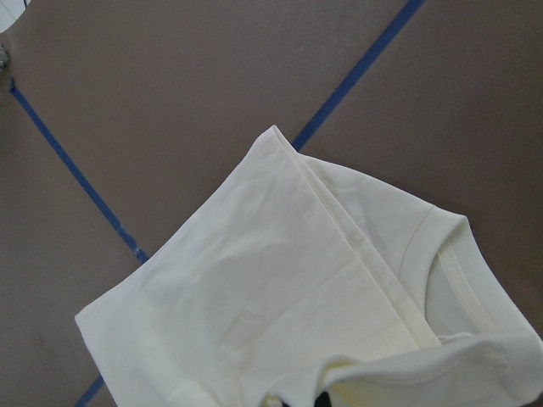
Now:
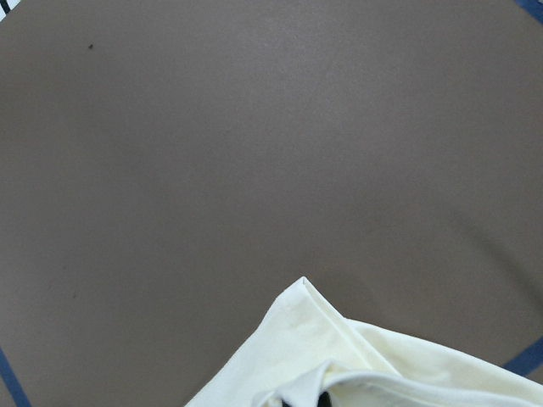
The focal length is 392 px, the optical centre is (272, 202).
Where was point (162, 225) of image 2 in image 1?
[152, 61]
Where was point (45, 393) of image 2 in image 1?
[101, 182]
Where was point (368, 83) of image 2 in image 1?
out of view
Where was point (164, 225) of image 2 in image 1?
[153, 61]
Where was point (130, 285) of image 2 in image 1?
[139, 103]
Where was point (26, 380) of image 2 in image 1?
[90, 178]
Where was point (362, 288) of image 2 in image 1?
[266, 59]
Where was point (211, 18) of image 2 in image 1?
out of view
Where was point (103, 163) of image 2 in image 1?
[116, 36]
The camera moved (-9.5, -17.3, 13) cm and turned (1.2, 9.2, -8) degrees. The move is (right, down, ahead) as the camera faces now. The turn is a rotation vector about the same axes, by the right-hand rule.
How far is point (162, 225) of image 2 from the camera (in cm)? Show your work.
In image 1: (152, 61)
Lens distortion: small
Corrected for the turn = (152, 61) rotated by (-1.2, -9.2, 8) degrees = (103, 41)
Parallax in y = 41 − 225 = -184 px
Pixels from centre = 41 − 202 = -161 px
Depth = (focal length × move down − pixels from centre × move ahead) ÷ parallax = (392 × (-17.3) − (-161) × 13) ÷ (-184) = (-6781.6 − (-2093)) ÷ (-184) = -4688.6 ÷ (-184) = 25.5 cm
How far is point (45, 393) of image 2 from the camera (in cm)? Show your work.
In image 1: (101, 182)
Lens distortion: small
Corrected for the turn = (101, 182) rotated by (-1.2, -9.2, 8) degrees = (25, 158)
Parallax in y = 158 − 393 = -235 px
Pixels from centre = 158 − 202 = -44 px
Depth = (focal length × move down − pixels from centre × move ahead) ÷ parallax = (392 × (-17.3) − (-44) × 13) ÷ (-235) = (-6781.6 − (-572)) ÷ (-235) = -6209.6 ÷ (-235) = 26.4 cm
